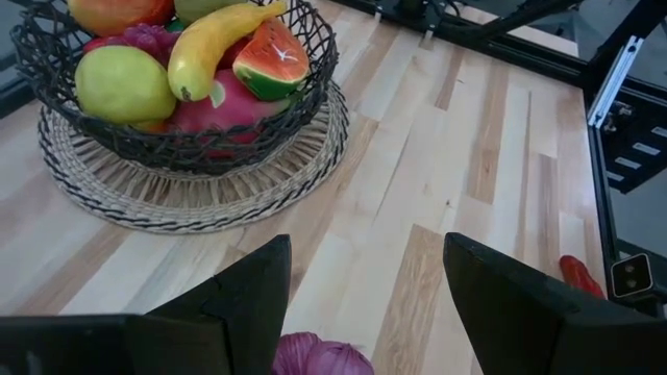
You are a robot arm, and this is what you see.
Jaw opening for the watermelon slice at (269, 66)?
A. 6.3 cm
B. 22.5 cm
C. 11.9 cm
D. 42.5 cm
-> A.
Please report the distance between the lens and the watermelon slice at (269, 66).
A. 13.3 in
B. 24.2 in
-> A.
